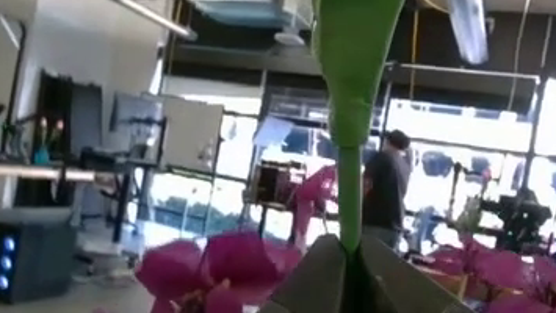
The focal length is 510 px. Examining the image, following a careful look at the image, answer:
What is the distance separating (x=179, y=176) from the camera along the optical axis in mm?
5065

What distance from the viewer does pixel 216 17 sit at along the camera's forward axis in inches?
210.46

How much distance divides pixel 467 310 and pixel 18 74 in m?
4.85

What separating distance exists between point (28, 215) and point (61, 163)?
0.49m

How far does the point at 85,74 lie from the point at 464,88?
3481 millimetres

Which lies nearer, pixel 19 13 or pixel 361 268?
pixel 361 268

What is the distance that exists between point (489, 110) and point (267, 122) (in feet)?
6.67

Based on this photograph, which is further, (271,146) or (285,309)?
(271,146)

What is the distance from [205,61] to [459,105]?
2560mm

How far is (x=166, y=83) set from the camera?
17.712 feet

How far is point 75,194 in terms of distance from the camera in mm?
4100

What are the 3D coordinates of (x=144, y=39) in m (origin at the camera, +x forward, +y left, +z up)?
(5.271, 1.347, 1.182)

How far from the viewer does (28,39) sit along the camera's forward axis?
14.480ft

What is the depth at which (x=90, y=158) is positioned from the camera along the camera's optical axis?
4267 millimetres

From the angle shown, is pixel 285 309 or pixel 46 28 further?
pixel 46 28

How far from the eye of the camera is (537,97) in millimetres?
4264

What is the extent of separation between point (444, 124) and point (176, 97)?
8.710ft

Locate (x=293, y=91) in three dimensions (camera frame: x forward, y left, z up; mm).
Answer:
(4893, -156, 618)

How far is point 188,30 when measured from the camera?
543.8cm

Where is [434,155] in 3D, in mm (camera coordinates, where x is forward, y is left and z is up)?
(4465, -1399, 5)

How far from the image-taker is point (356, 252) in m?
0.10
